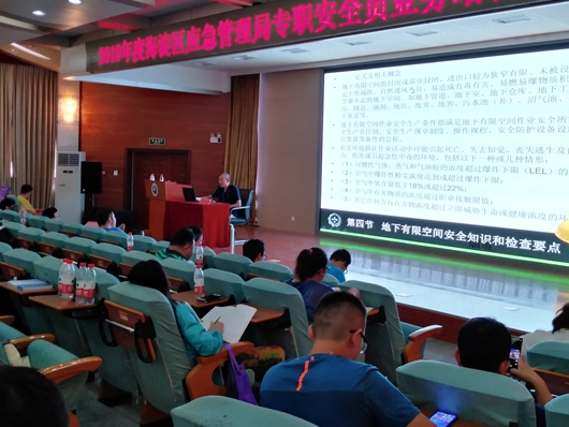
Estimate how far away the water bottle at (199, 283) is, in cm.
458.6
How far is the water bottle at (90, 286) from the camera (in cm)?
375.6
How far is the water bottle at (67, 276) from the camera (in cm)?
390.0
